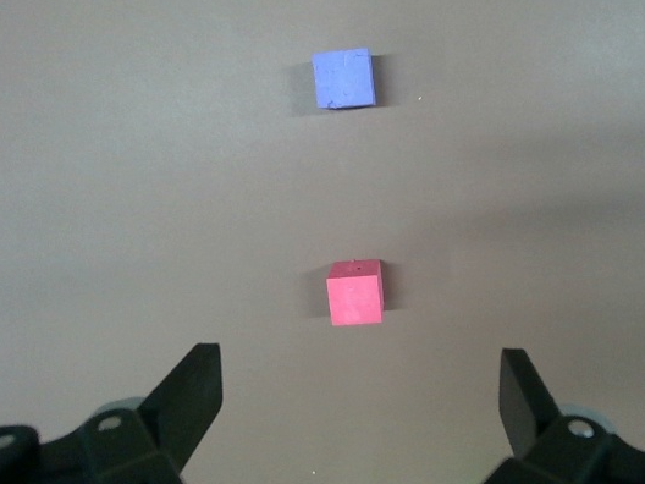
Prompt: Gripper needs to face the purple-blue cube near (342, 71). What's the shift across and up/down?
(a) 1.7 inches to the left and 6.5 inches up
(b) 1.7 inches to the left and 6.5 inches down
(c) 1.7 inches to the right and 6.5 inches down
(d) 1.7 inches to the right and 6.5 inches up
Response: a

Prompt: Is the closest approach of the TCP's axis to the red-pink cube near (356, 300) within 2 inches?
(a) No
(b) Yes
Response: a

Prompt: How far forward of the tool tip is the red-pink cube near (356, 300), along the tool axis?
(a) 30.7 inches
(b) 15.0 inches
Response: b

Prompt: The purple-blue cube near (342, 71) — how far ahead of the fingertips along the approach axis?
(a) 14.2 inches
(b) 21.6 inches
Response: a

